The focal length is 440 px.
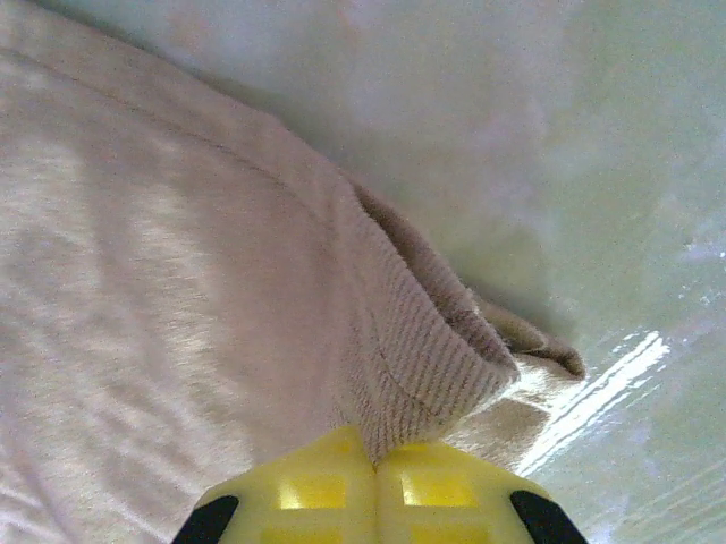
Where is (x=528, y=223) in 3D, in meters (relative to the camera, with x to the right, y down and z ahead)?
(0.033, -0.010, 0.090)

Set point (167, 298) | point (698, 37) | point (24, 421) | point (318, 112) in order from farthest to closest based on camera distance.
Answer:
1. point (24, 421)
2. point (167, 298)
3. point (318, 112)
4. point (698, 37)

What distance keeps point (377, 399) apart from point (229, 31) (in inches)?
3.26

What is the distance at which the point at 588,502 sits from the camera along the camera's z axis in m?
0.115

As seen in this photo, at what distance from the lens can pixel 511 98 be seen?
81 millimetres

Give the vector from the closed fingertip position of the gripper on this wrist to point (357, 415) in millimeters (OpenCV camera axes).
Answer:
(-4, -6, 2)

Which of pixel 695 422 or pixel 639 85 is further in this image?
pixel 695 422

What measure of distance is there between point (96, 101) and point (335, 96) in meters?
0.065

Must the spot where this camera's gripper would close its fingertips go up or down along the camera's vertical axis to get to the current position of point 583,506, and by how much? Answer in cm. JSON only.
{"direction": "down", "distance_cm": 2.6}

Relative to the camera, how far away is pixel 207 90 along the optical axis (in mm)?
100

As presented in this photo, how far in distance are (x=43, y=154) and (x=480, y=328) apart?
128 millimetres

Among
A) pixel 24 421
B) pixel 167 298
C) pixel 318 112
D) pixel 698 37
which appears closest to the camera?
pixel 698 37

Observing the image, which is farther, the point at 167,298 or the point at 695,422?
the point at 167,298

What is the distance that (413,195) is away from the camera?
95 mm

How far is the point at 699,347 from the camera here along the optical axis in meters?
0.089

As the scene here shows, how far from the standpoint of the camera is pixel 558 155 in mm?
83

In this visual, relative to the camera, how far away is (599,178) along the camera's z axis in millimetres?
82

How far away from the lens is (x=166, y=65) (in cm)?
10.0

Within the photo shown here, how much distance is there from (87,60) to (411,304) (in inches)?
3.86

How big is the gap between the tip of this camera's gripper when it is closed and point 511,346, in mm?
37

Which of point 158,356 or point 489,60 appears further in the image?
point 158,356

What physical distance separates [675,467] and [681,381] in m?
0.025

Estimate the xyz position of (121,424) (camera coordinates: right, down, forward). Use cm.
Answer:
(-9.5, 5.9, 17.0)

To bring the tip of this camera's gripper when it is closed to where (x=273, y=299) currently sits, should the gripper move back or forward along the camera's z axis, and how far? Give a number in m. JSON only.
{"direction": "forward", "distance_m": 0.026}

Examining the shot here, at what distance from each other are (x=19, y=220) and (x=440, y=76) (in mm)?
137

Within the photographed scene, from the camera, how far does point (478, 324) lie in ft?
0.291

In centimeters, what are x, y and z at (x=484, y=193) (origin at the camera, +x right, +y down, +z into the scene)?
(2.4, -1.6, 9.0)
